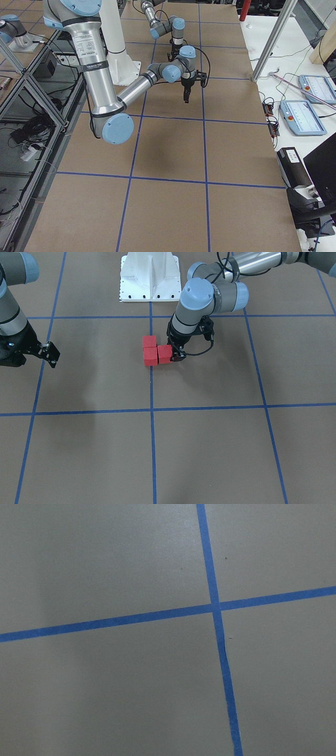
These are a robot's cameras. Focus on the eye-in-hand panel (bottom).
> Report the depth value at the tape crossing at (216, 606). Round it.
Around 11 in
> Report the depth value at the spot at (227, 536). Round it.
Around 12 in
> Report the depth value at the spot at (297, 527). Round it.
Around 12 in
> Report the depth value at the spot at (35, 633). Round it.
Around 11 in
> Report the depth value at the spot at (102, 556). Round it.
Around 12 in
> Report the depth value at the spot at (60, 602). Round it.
Around 11 in
